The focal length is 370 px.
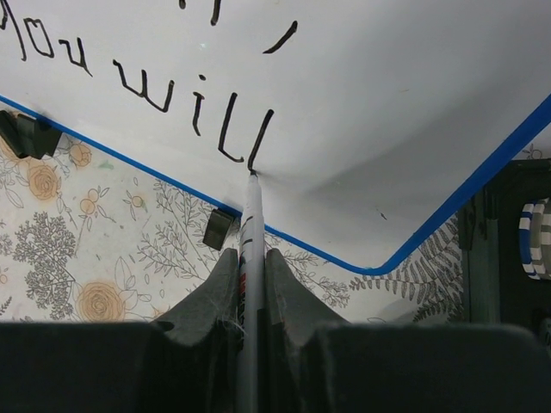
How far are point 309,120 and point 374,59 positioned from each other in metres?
0.036

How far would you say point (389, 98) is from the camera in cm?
12.9

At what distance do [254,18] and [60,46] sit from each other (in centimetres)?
11.5

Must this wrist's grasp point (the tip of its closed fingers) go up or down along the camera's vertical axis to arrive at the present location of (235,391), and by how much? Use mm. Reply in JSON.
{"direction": "down", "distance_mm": 24}

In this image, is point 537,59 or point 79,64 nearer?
point 537,59

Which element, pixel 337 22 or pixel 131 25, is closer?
pixel 337 22

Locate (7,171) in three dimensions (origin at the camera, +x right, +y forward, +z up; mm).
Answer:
(-213, 281, 28)

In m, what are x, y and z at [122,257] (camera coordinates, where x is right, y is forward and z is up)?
(-0.114, 0.270, -0.038)

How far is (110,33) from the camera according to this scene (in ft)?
0.526

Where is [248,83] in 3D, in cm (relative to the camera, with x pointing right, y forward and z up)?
(-1.1, 14.9, 4.9)

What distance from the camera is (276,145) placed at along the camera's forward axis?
0.169m

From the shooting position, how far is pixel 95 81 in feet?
0.621

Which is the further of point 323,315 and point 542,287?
point 542,287

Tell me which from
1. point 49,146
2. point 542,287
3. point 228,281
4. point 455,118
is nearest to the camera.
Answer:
point 228,281

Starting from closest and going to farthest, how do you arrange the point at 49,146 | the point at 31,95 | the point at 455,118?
the point at 455,118, the point at 31,95, the point at 49,146

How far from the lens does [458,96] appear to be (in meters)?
0.119

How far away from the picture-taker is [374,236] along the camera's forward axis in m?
0.188

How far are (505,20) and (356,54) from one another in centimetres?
4.0

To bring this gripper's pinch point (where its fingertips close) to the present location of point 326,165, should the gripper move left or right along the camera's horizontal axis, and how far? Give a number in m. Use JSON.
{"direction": "right", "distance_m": 0.031}

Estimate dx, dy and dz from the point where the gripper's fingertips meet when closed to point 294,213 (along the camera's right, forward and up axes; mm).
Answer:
(19, 54, 16)

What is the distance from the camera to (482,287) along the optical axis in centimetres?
19.3

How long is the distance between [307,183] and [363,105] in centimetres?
5.3

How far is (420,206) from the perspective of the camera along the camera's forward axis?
0.160m

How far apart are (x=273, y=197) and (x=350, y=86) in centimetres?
8.1

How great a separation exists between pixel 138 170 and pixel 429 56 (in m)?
0.209

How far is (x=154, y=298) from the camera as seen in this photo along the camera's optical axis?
0.268 meters

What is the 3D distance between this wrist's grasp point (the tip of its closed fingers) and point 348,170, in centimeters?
5.5
